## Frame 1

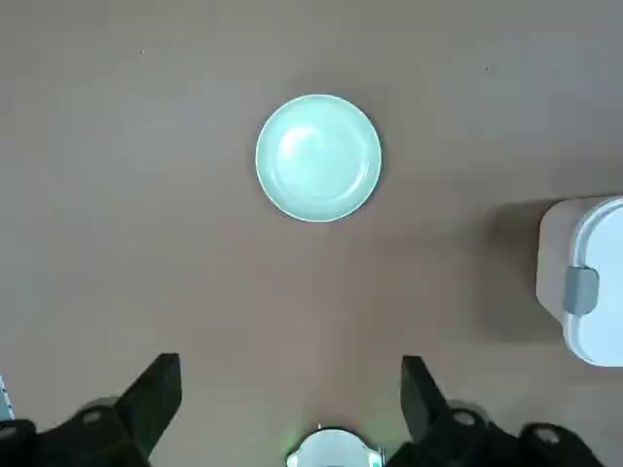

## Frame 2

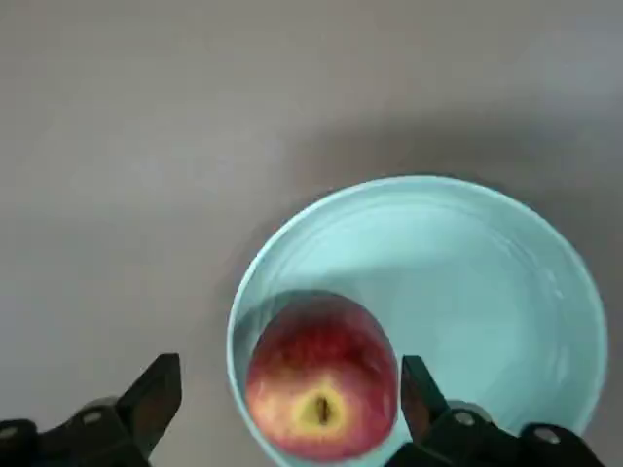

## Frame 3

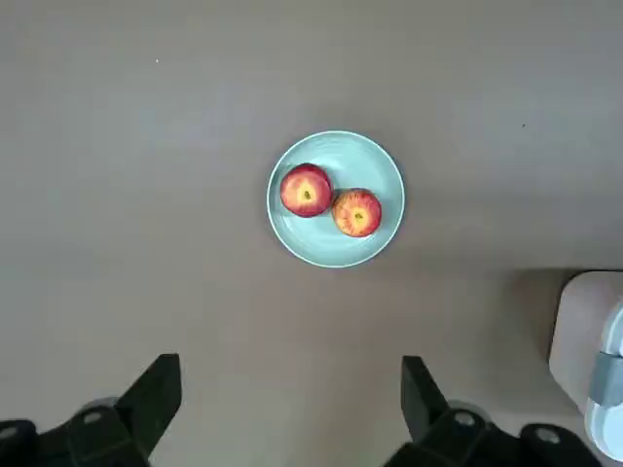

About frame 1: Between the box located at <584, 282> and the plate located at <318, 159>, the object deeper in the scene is the plate.
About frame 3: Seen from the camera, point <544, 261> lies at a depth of 58 cm.
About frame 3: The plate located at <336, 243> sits 58 cm from the camera.
